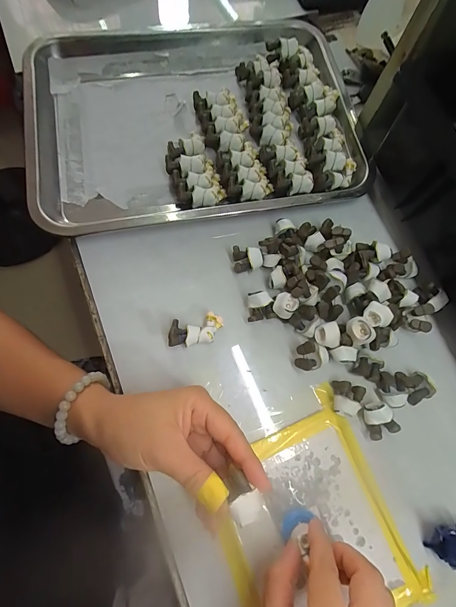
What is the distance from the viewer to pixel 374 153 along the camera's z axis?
1.134ft

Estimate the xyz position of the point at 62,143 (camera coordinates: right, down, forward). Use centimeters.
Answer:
(-18.5, -17.8, 35.2)

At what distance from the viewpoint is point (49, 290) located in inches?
50.37

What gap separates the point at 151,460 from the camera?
0.669 ft

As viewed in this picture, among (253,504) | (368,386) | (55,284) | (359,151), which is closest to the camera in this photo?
(253,504)

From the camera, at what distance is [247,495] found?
198mm

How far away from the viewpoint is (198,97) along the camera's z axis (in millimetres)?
348

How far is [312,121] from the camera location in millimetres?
347

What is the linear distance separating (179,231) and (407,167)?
0.848 feet

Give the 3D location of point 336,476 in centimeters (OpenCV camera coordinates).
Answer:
(9.0, 14.4, 26.2)

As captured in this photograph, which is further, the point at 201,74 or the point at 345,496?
the point at 201,74

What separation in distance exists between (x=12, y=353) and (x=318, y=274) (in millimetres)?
276

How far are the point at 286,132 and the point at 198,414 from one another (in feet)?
1.019

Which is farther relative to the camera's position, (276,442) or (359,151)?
(359,151)

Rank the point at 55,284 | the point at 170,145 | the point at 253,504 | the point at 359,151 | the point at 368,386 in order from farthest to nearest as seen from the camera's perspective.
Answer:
the point at 55,284 > the point at 359,151 > the point at 170,145 > the point at 368,386 > the point at 253,504

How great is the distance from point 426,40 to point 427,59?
1.4 centimetres

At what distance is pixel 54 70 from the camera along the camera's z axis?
39.4 centimetres

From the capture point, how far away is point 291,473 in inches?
10.25

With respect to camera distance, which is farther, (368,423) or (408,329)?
(408,329)

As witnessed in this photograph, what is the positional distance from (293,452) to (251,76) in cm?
39.6

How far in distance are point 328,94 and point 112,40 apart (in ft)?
0.898

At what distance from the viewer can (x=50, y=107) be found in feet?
1.227

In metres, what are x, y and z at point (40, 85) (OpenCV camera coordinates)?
(-0.230, -0.268, 0.389)
